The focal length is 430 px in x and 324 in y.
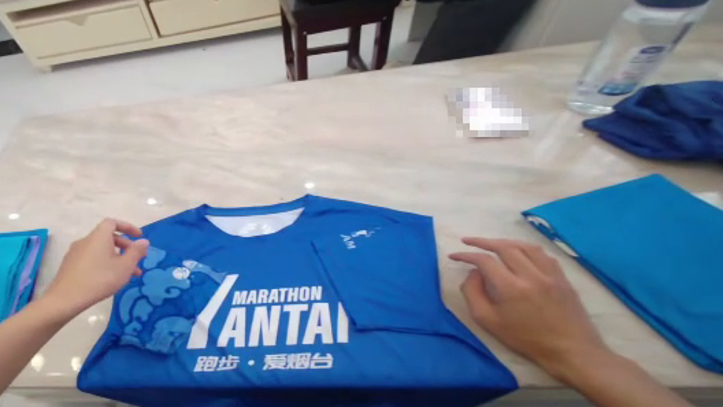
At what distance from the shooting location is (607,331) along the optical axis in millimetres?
532

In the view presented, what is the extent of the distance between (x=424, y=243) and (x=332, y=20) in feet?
3.098

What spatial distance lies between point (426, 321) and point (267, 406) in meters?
0.285

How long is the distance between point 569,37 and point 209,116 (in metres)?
0.765

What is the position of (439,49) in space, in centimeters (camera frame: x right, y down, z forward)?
(16.6, -49.4, 117.2)

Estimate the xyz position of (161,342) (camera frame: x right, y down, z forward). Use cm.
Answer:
(-21.4, 20.7, 43.0)

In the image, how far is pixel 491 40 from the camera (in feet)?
3.727

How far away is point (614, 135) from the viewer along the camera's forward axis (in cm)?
74.3

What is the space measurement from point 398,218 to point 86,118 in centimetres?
67.9

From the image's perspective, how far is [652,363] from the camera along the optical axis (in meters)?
0.515

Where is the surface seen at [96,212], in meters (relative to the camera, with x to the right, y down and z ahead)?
(-0.403, 0.019, 0.576)

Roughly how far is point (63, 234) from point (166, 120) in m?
0.360

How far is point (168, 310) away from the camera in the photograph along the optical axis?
1.538ft

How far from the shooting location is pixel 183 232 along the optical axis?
0.554 meters

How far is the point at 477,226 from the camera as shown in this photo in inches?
23.76

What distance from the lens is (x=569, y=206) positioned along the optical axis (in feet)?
2.053

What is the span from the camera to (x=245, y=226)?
57.4 centimetres
